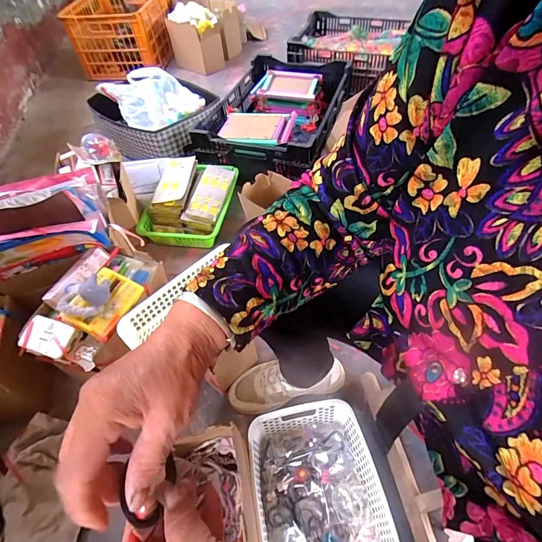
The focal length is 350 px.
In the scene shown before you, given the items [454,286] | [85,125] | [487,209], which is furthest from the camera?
[85,125]

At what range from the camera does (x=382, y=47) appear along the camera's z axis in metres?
1.42

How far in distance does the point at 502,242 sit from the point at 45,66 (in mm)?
2761

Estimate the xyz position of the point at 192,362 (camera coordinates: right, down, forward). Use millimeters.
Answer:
(-55, 63, 246)

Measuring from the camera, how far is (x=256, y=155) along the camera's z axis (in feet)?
3.59

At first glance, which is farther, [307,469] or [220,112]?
[220,112]

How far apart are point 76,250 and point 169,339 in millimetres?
580

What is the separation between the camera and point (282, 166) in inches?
43.22

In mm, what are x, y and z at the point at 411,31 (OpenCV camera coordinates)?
(87, -150, 209)

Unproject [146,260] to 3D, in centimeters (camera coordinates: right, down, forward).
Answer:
(-26.0, -2.4, 72.9)

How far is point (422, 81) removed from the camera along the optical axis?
0.21 metres

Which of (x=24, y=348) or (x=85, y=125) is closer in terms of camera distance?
(x=24, y=348)

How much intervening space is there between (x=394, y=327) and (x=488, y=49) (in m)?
0.21

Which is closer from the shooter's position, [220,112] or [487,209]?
[487,209]

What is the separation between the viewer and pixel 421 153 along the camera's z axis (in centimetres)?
22.9

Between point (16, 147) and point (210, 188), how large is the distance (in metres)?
1.09

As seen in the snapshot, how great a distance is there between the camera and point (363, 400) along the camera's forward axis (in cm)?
74.5

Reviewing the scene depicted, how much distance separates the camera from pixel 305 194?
1.121 feet

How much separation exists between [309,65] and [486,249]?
145.1cm

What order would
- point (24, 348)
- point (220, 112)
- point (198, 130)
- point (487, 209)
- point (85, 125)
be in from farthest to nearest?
point (85, 125) → point (220, 112) → point (198, 130) → point (24, 348) → point (487, 209)

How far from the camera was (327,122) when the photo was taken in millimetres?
1198

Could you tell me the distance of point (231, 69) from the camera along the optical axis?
6.167 ft

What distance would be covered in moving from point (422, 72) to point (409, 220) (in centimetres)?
10.0
